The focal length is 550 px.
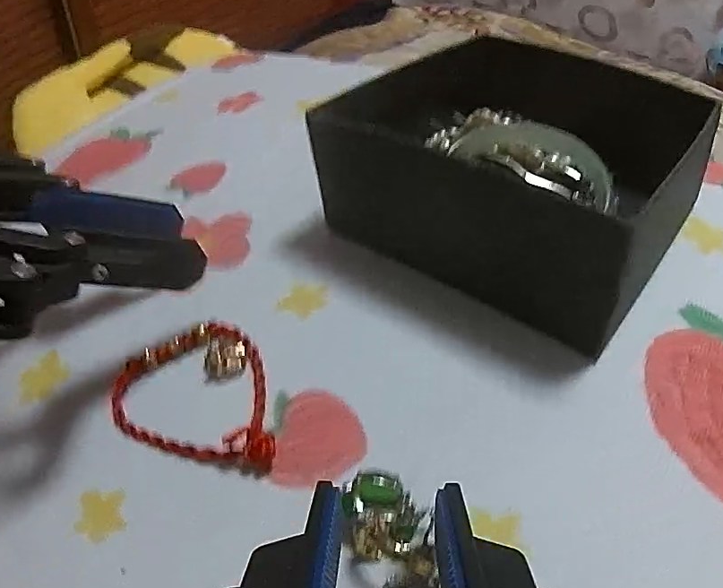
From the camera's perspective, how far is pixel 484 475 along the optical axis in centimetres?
14.7

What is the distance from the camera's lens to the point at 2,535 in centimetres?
14.4

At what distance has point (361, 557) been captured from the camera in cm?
13.2

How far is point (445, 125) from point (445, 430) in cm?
16.6

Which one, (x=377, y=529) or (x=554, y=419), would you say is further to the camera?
(x=554, y=419)

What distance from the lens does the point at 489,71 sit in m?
0.27

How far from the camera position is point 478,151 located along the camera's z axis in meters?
0.22

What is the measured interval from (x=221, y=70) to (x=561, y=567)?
0.45 m

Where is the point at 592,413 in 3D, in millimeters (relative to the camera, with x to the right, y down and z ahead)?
(71, 36, 157)

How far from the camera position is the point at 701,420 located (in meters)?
0.15

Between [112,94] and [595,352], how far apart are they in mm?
691

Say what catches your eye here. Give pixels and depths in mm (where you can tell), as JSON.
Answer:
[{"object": "red cord bracelet", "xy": [194, 402]}, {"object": "green-and-gold trinket", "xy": [387, 523], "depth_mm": 130}]

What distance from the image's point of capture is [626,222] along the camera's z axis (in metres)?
0.13

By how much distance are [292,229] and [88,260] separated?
10.7 cm

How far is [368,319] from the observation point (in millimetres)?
197

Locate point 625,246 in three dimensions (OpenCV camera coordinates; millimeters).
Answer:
(71, -14, 138)

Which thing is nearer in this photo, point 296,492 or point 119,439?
point 296,492

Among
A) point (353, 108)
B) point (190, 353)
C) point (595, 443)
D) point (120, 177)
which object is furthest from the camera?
point (120, 177)
